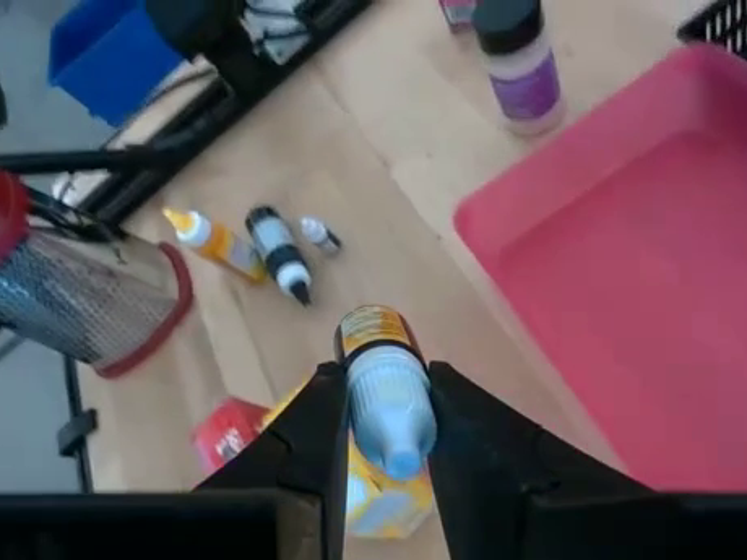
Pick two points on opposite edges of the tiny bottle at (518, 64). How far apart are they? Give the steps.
Physical size ≈ 4.4 cm
Edge pixels: (488, 72), (553, 55)
Size in pixels = √((553 − 488)² + (72 − 55)²) = 67 px
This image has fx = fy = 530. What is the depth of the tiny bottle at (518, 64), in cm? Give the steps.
Distance = focal length × physical size / size in pixels = 530 × 4.4 / 67 = 34.8 cm
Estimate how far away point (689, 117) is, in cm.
35.4
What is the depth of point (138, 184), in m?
0.649
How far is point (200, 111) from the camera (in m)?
0.640
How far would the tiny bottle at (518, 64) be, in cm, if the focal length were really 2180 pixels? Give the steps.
Distance = focal length × physical size / size in pixels = 2180 × 4.4 / 67 = 143.2 cm
